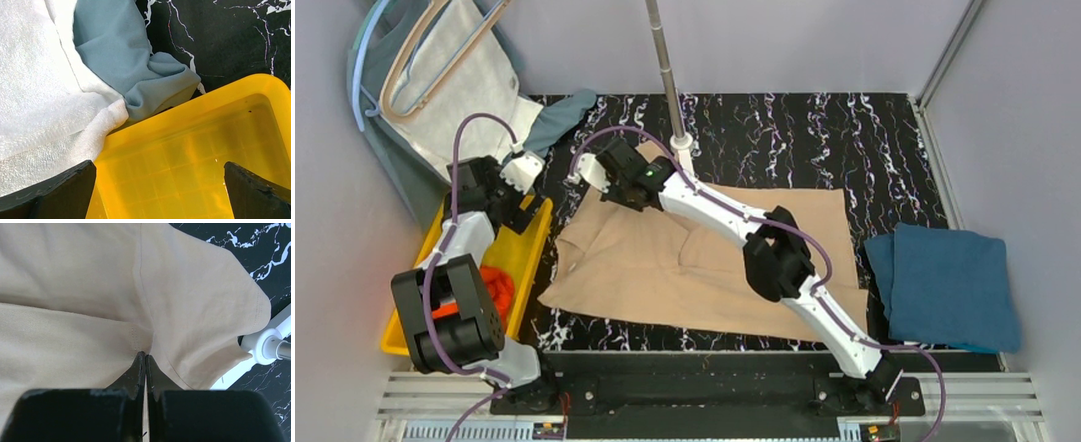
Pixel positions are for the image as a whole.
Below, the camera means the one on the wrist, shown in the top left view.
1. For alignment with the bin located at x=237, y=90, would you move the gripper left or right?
right
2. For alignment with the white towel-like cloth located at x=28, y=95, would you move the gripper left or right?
left
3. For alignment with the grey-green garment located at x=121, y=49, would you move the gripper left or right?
left
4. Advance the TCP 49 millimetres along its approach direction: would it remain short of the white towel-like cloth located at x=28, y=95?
yes
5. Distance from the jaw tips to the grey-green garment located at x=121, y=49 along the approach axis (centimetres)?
10.2 centimetres
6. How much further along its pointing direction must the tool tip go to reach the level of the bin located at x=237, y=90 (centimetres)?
3.4 centimetres
